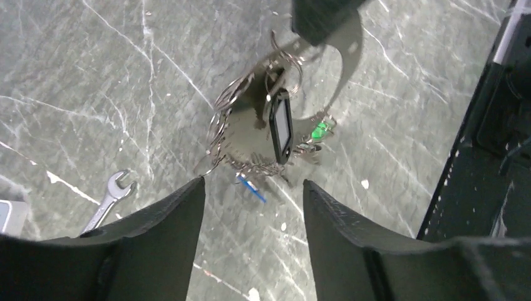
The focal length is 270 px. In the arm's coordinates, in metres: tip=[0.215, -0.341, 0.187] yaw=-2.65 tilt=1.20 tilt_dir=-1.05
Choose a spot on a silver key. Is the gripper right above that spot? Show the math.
Silver key: pixel (116, 192)
Spot straight below the gripper: (269, 213)
Offset right in the picture: about -0.185 m
Offset up in the picture: about 0.022 m
Picture right, in the arm's axes = (cos(yaw), sin(yaw)) = (cos(-2.65), sin(-2.65)) = (-0.882, -0.472)
Picture up, in the arm's axes = (-sin(yaw), cos(yaw)) = (0.472, -0.882)
Move = offset right * picture right + offset up * picture up = -0.185 * (-0.882, -0.472) + 0.022 * (0.472, -0.882) = (0.174, 0.068) m
New position = tip + move = (0.215, -0.341) + (0.174, 0.068) = (0.389, -0.273) m
Length of the move = sqrt(0.174^2 + 0.068^2) = 0.187 m
Lined up (within 0.02 m)? 0.187 >= 0.02, so no
